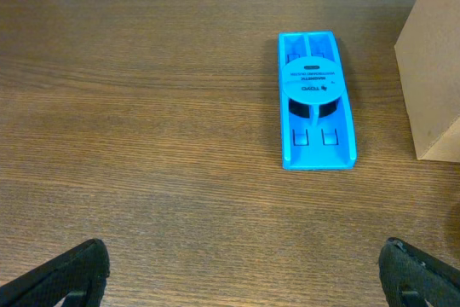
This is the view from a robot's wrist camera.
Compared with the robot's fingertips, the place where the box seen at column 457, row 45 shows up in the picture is higher.
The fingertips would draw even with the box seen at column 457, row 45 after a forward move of 11.4 centimeters.
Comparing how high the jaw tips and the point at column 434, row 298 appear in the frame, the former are higher.
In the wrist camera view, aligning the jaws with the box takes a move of 13.2 centimeters right and 5.8 centimeters up.
